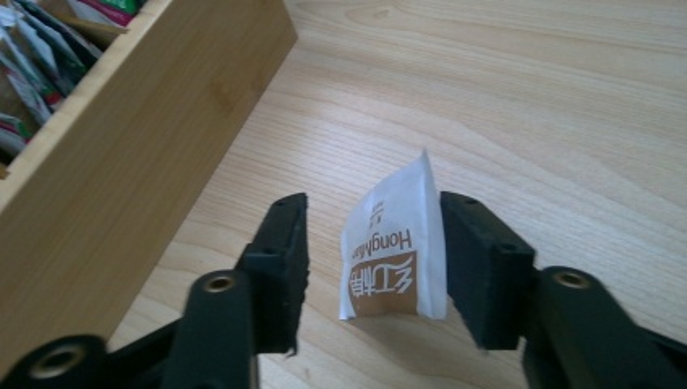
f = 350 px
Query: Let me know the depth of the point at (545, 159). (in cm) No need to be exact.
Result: 16 centimetres.
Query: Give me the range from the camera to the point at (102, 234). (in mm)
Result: 150 millimetres.
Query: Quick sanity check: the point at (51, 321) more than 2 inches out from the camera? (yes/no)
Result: Yes.
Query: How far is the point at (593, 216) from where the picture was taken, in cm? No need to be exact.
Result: 14 centimetres.
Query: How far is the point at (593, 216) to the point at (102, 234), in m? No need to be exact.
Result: 0.21 metres.
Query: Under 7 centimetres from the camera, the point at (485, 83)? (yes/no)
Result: No.
